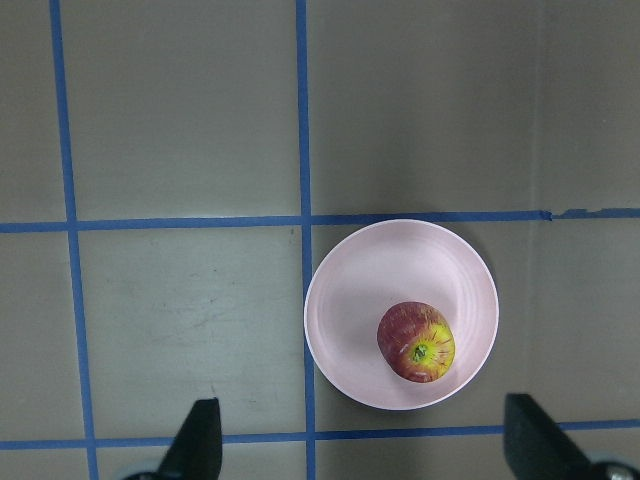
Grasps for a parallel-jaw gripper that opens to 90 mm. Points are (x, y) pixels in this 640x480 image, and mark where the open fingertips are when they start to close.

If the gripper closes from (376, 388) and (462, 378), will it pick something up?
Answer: No

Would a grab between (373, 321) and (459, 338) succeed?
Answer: Yes

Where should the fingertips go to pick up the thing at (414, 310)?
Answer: [[376, 362], [453, 313]]

